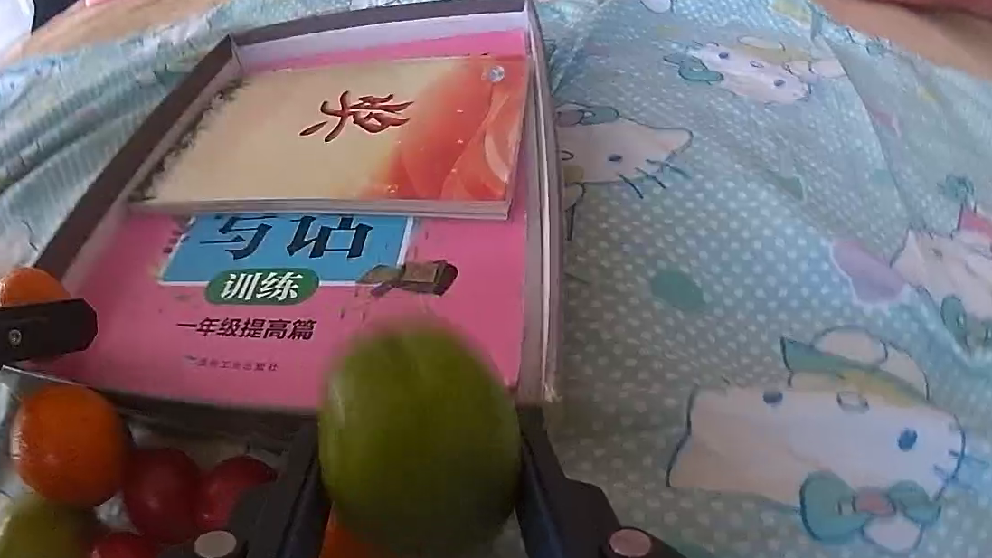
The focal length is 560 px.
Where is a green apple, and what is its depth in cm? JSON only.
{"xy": [420, 440], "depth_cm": 9.2}
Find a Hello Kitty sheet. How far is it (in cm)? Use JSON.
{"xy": [839, 296], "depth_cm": 17.1}
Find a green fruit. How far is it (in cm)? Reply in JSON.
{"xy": [25, 544], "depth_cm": 12.3}
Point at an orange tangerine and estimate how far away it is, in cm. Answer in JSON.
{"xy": [68, 442], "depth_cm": 13.2}
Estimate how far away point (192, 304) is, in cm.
22.1
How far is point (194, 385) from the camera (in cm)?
19.1
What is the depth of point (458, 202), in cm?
22.6
